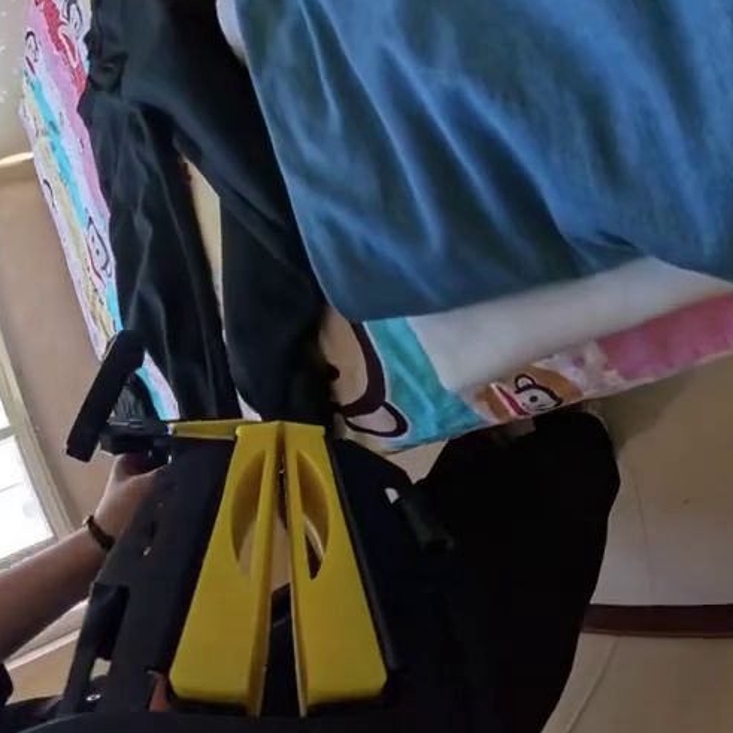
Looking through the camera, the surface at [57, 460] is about 52 inches away.
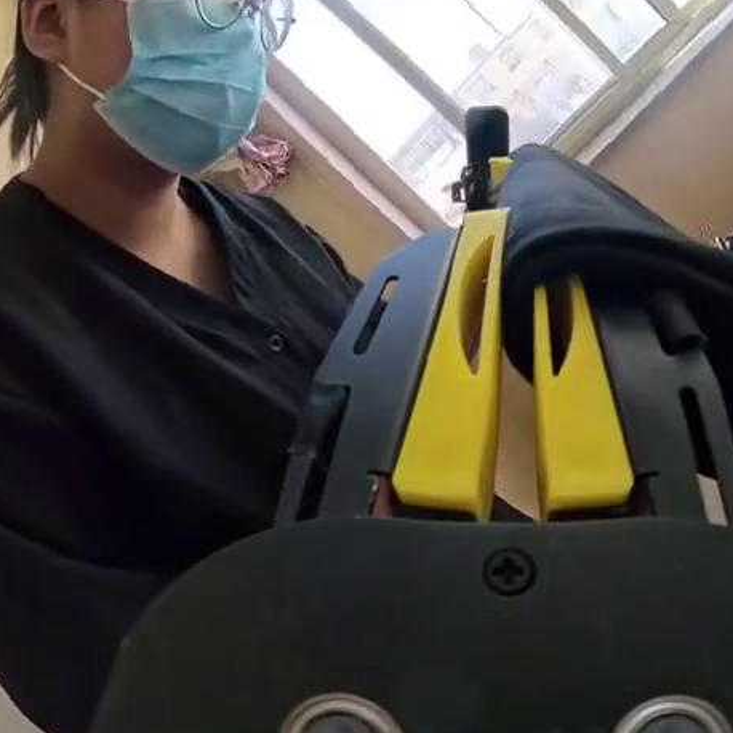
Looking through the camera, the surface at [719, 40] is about 32 inches away.
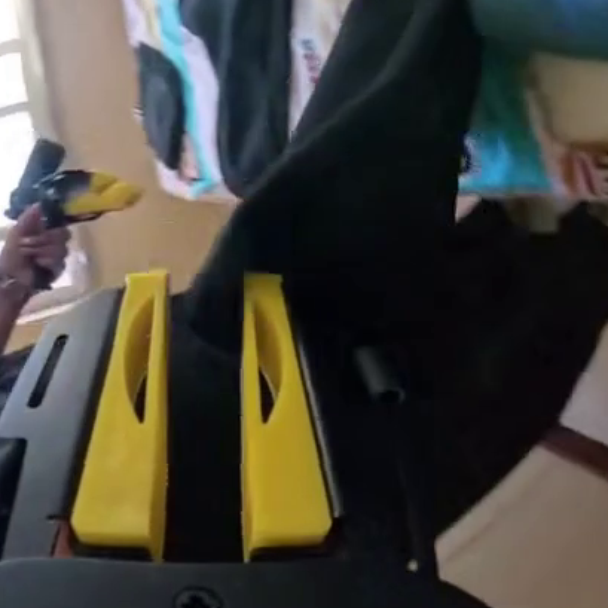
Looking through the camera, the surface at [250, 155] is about 25 inches away.
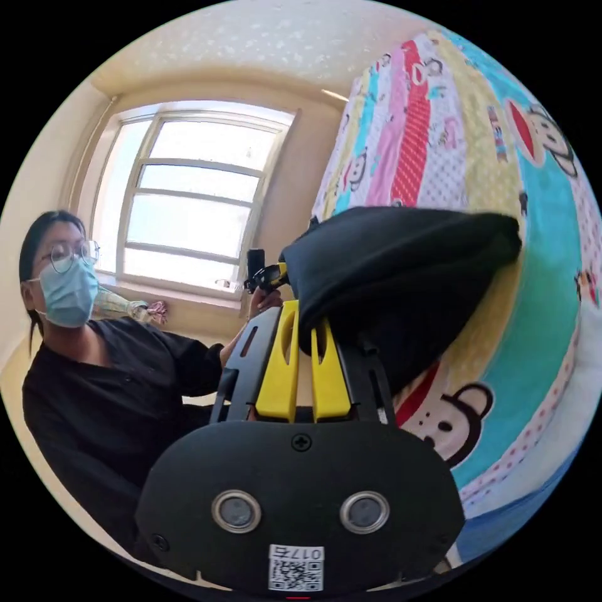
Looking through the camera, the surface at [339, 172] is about 27 inches away.
